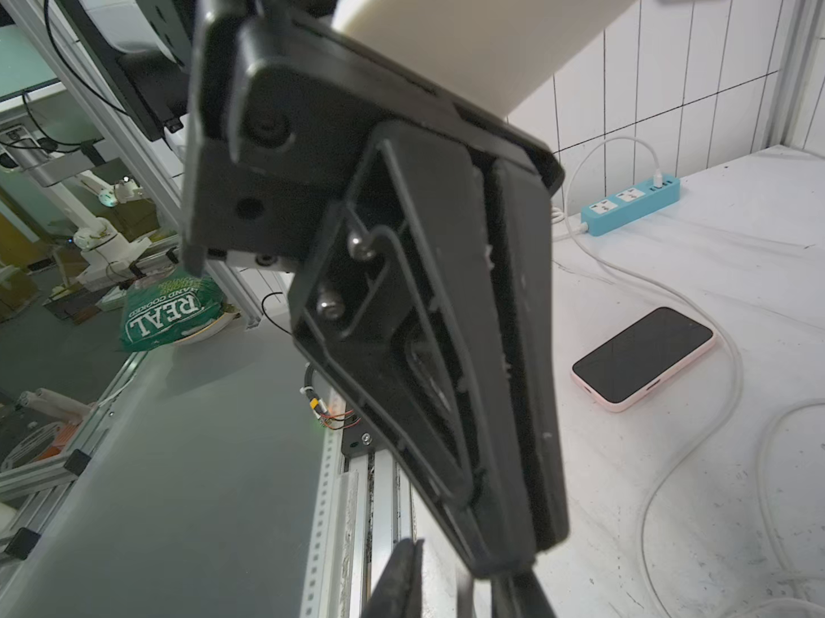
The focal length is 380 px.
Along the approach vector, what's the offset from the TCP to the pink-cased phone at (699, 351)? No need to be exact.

30 centimeters.

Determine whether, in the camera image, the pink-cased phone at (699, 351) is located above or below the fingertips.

Above.

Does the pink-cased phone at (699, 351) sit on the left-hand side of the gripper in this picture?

Nope.

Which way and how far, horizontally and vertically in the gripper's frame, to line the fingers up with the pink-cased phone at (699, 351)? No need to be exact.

26 centimeters right / 11 centimeters down.

